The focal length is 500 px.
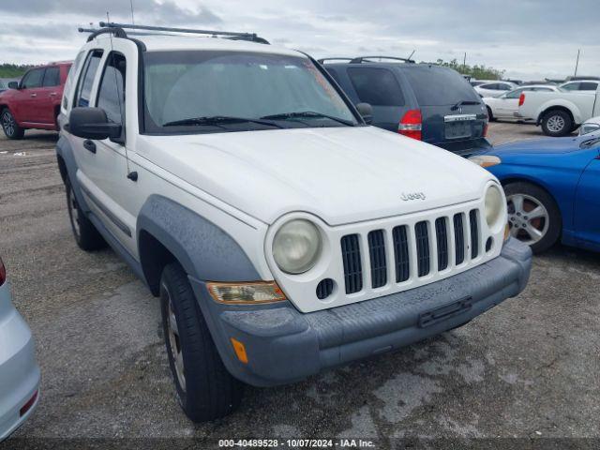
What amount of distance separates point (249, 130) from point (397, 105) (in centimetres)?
361

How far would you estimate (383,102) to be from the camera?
6.39 meters

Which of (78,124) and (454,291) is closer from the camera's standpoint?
(454,291)

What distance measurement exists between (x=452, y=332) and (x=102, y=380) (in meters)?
2.23

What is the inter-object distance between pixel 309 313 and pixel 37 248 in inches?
158

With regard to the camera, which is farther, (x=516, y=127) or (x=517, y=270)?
(x=516, y=127)

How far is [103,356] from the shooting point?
310 cm

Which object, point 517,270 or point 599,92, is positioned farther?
point 599,92

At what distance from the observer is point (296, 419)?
255 cm

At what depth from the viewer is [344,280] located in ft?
7.04

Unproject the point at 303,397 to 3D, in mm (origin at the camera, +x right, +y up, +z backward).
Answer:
(18, -933, -2715)

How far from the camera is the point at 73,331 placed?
3410 mm

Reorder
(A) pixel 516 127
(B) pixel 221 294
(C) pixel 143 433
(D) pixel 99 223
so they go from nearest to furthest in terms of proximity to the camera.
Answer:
1. (B) pixel 221 294
2. (C) pixel 143 433
3. (D) pixel 99 223
4. (A) pixel 516 127

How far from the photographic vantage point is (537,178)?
447 cm

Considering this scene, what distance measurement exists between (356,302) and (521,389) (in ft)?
4.23

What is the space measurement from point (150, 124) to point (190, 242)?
44.1 inches

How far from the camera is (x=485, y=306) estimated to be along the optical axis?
252cm

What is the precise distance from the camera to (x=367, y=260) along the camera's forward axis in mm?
2184

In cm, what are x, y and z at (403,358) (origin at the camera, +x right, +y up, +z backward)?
(63, -81, -307)

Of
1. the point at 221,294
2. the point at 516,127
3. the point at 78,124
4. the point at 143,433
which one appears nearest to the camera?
the point at 221,294

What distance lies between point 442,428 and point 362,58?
5.86 meters

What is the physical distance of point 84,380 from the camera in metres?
2.87

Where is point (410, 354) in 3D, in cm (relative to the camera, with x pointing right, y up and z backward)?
(68, -80, -312)
